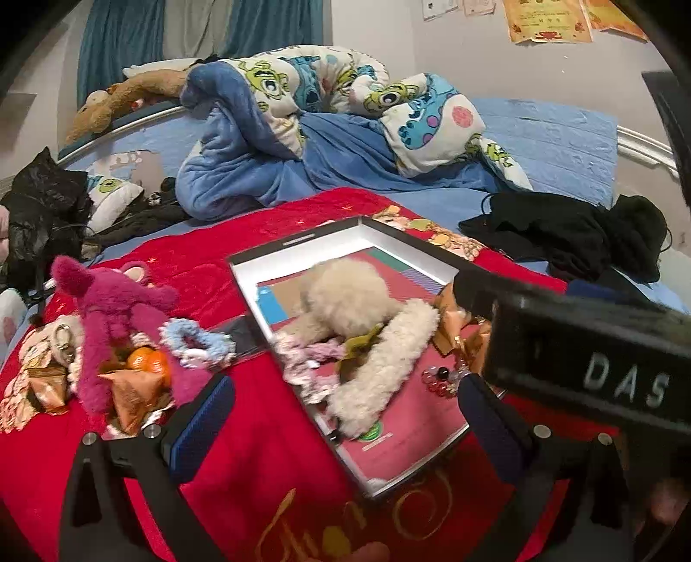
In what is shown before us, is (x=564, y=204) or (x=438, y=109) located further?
(x=438, y=109)

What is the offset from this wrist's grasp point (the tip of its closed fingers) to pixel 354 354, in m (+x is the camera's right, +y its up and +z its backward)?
(0.006, -0.002, -0.031)

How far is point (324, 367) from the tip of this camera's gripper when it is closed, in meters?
0.07

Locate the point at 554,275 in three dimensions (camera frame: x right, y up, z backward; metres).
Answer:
(0.307, 0.030, -0.298)

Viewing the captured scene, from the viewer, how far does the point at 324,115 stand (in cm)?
74.6

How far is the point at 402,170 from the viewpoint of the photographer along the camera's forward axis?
78.6cm

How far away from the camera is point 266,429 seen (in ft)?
0.53

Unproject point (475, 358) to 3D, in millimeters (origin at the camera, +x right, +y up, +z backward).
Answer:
(85, -41, -156)

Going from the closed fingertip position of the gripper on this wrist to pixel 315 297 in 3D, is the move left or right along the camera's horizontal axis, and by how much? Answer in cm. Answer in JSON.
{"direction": "left", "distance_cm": 2.1}

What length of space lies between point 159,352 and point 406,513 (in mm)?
228

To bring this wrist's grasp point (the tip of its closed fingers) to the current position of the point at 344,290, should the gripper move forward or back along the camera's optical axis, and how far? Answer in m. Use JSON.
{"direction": "forward", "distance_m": 0.055}

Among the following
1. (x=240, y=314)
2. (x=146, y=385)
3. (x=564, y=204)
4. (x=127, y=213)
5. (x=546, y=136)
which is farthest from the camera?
(x=127, y=213)

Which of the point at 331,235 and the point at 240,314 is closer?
the point at 240,314

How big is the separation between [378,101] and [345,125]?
0.594 feet

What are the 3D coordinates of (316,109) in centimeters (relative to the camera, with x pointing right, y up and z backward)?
(-11.4, 71.7, -83.0)

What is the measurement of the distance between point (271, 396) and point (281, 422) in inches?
0.99

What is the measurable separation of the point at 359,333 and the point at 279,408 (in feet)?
0.27

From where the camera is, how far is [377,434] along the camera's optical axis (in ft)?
0.48

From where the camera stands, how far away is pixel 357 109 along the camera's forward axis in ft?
2.75

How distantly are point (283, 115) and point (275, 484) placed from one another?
0.85 m

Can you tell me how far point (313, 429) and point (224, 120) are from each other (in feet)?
2.60

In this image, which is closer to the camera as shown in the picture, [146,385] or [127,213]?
[146,385]

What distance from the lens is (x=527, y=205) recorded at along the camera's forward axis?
1.351ft

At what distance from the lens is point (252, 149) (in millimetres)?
681

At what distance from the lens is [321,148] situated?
2.422ft

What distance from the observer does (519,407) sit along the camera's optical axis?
0.15m

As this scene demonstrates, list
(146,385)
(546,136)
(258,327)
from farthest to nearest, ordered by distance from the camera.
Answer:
1. (546,136)
2. (258,327)
3. (146,385)
